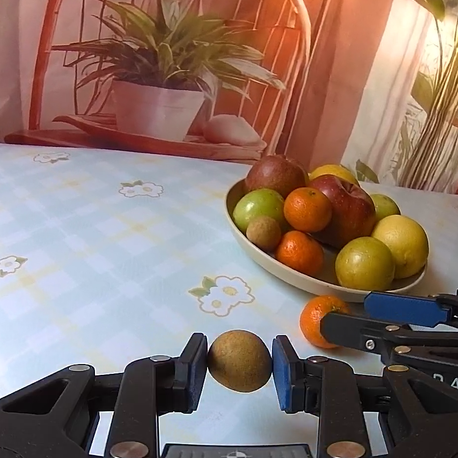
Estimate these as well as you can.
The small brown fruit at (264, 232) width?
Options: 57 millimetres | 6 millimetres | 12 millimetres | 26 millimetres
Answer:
26 millimetres
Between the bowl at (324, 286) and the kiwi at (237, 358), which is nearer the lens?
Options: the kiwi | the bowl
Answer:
the kiwi
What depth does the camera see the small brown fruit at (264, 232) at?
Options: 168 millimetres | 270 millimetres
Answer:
270 millimetres
